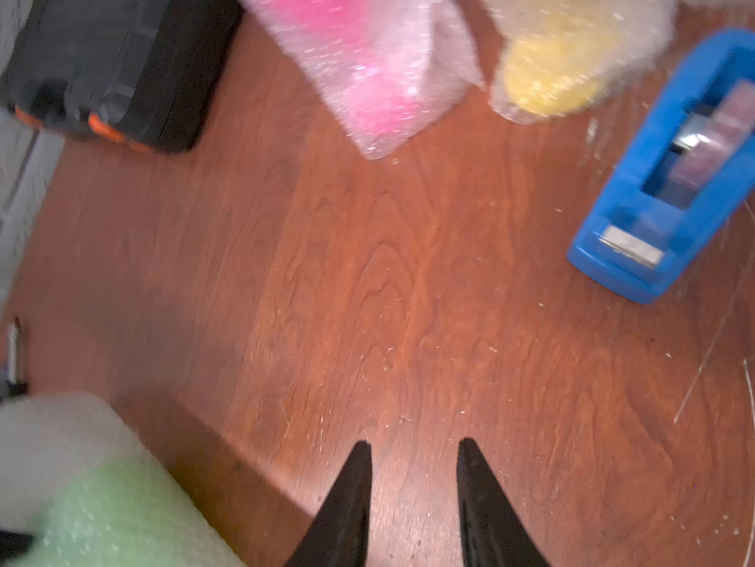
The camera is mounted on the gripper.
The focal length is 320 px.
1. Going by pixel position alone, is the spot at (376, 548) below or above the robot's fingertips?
below
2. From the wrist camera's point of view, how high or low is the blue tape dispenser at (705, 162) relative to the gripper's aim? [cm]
up: 6.8
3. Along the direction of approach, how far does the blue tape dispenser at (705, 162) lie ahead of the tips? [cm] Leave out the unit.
8.7
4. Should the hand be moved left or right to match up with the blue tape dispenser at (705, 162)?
right
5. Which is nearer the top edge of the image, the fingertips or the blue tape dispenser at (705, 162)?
the blue tape dispenser at (705, 162)
